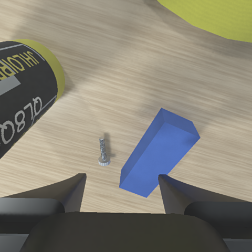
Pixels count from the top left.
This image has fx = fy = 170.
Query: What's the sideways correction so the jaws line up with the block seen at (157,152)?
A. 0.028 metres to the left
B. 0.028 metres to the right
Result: B
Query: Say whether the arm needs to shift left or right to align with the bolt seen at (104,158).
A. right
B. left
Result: B
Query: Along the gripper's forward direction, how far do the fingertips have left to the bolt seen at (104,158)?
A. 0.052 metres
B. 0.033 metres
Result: A
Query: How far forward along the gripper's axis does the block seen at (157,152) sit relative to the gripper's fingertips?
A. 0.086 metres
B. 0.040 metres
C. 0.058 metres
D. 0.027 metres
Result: D
